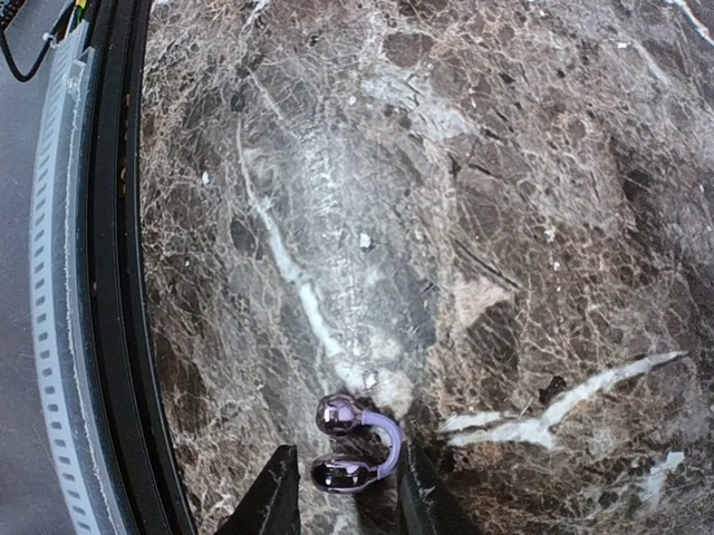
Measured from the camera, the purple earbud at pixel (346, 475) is 9 centimeters away.
